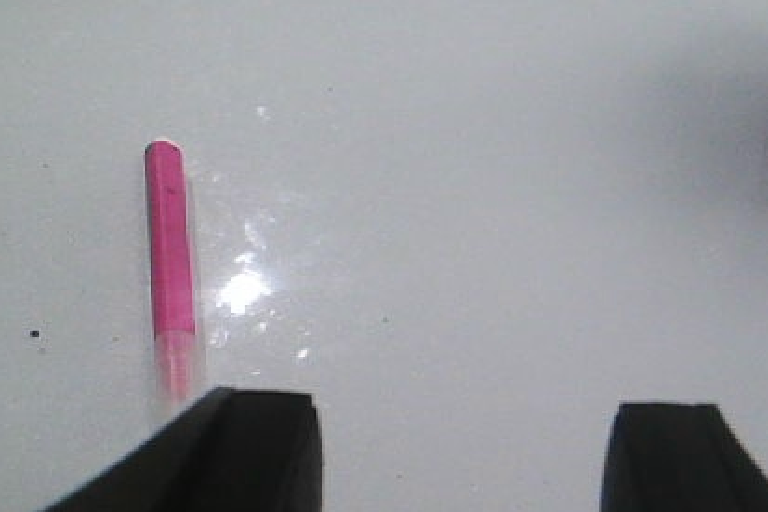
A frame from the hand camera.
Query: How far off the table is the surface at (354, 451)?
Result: 0.0cm.
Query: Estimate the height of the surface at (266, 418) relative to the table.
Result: 22.7cm.
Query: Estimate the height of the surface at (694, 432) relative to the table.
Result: 22.9cm.
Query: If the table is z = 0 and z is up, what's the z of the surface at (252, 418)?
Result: 22.7cm.
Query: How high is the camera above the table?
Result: 32.7cm.
